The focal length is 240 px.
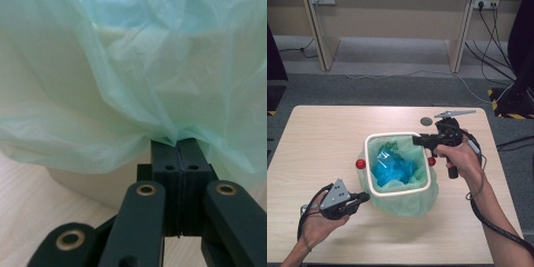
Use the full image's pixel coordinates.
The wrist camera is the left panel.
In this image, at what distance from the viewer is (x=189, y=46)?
0.284ft

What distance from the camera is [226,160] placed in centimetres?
10.9

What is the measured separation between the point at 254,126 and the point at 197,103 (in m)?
0.030

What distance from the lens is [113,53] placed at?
0.288 feet

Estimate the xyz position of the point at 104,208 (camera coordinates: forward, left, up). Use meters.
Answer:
(0.200, 0.023, -0.061)

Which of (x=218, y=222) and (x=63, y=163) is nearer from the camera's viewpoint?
(x=218, y=222)

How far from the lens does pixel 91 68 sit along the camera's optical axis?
0.089m

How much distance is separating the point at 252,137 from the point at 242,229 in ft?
0.205

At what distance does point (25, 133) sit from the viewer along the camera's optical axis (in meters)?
0.105

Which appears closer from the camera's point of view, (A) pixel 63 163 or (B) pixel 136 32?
(B) pixel 136 32

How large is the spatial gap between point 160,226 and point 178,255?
5.15 inches

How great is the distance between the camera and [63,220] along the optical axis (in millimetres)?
195

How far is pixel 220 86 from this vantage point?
9.1cm

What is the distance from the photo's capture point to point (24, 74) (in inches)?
4.07

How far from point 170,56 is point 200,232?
2.48 inches

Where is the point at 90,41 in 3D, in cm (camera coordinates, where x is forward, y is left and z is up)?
(8.6, 1.5, 3.2)

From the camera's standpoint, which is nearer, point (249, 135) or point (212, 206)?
point (212, 206)

